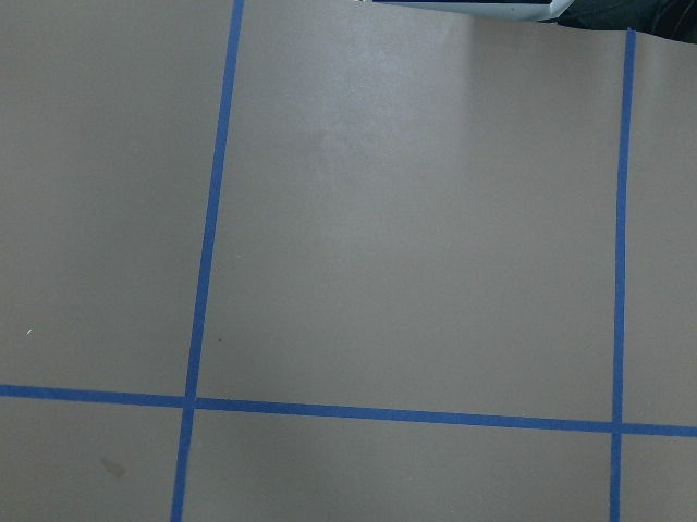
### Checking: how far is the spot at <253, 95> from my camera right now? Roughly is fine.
0.48 m

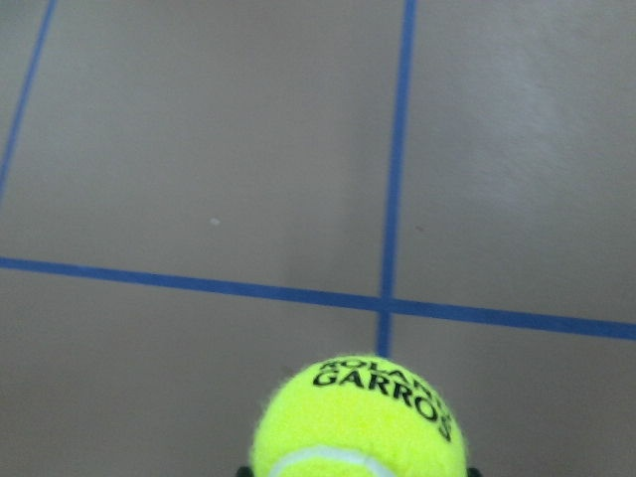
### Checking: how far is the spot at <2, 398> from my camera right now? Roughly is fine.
0.35 m

